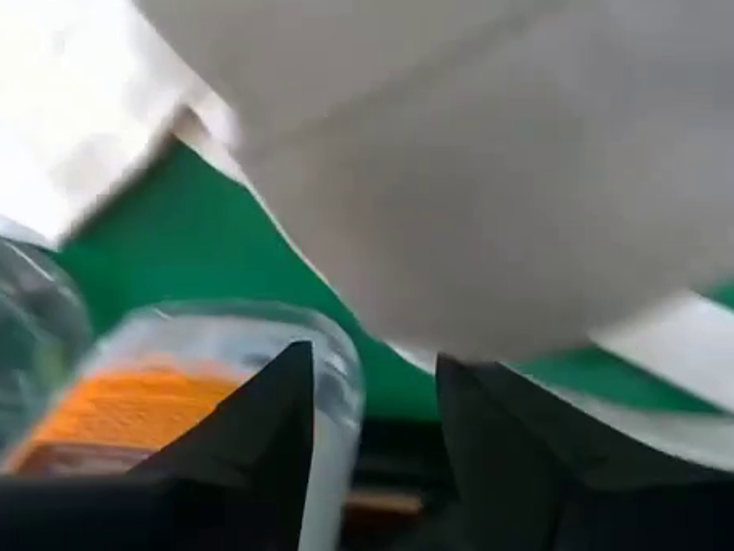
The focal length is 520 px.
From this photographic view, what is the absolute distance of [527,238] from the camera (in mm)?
127

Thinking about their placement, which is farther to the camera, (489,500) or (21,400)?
(21,400)

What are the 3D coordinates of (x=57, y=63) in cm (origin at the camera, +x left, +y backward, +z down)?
(6.8, -10.9, -4.7)

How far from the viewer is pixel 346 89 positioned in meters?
0.11

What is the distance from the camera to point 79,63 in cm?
10.9

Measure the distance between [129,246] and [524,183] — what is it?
0.11 m

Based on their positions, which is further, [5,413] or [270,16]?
[5,413]

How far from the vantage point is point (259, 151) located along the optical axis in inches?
4.79

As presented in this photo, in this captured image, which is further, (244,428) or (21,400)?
(21,400)

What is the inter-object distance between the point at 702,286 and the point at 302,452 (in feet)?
0.34

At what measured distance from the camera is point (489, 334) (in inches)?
5.60

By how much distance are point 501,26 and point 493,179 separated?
0.03 metres

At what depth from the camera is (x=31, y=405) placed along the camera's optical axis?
0.16m

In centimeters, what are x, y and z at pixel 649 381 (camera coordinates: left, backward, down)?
(-7.6, -14.5, 2.9)

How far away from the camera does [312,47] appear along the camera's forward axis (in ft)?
0.35

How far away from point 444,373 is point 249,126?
7.0cm

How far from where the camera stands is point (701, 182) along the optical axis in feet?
0.38

